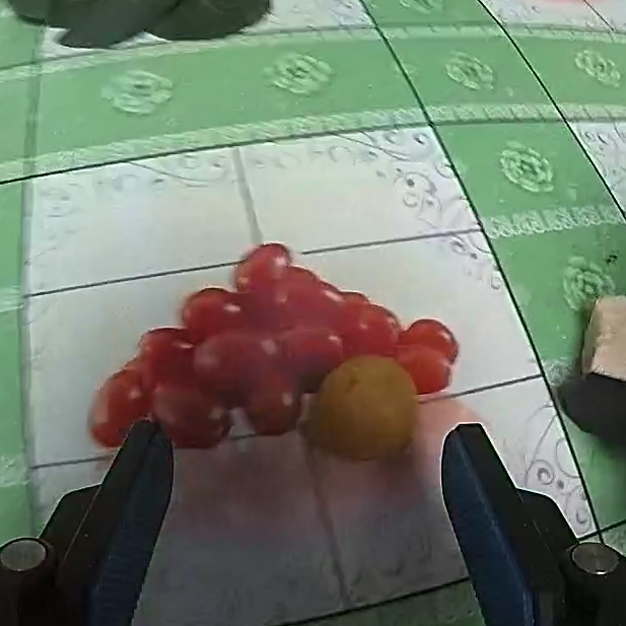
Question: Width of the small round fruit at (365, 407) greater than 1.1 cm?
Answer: yep

